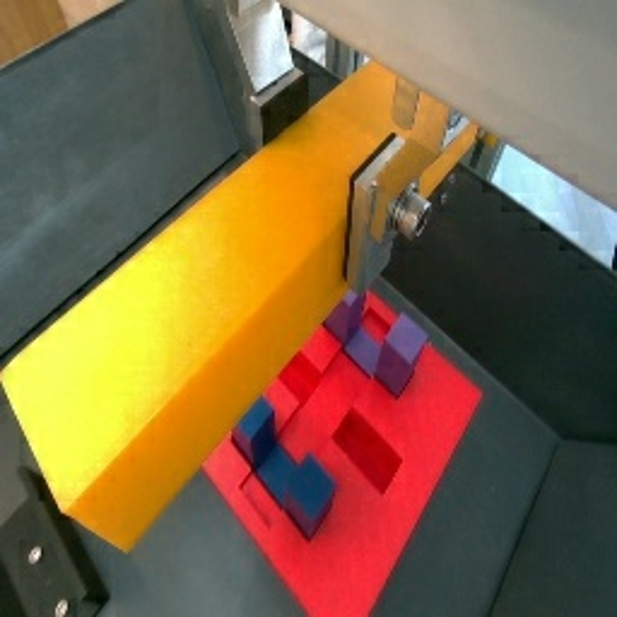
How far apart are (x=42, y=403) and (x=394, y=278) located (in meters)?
0.450

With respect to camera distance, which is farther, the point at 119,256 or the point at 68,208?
the point at 119,256

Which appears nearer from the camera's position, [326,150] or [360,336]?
[326,150]

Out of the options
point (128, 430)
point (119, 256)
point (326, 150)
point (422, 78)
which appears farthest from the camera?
point (119, 256)

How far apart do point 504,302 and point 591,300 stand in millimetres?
77

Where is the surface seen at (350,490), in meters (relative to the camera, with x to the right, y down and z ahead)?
(0.045, 0.126, 0.346)

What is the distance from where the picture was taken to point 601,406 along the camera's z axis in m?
0.378

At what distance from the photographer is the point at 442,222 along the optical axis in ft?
1.387

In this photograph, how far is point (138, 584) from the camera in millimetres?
361

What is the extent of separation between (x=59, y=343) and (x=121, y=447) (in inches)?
1.23

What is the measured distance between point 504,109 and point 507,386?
448 millimetres

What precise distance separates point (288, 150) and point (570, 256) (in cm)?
32.8

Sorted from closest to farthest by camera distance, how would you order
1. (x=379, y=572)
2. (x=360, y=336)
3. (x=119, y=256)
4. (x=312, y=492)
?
1. (x=312, y=492)
2. (x=379, y=572)
3. (x=360, y=336)
4. (x=119, y=256)

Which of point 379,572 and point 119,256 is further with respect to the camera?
point 119,256

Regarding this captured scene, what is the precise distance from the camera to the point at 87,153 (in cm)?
50.0

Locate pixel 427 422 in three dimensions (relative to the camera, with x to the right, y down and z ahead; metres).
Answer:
(0.126, 0.086, 0.373)

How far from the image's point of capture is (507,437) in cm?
42.3

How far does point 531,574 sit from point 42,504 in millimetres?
457

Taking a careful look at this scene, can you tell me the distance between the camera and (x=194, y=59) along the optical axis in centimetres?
57.0

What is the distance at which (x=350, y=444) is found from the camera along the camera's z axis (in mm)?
410

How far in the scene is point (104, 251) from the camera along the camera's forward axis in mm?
515

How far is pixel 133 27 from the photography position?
0.526 m

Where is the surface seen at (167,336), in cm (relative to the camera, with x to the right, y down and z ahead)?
(-3.7, 0.6, 10.3)
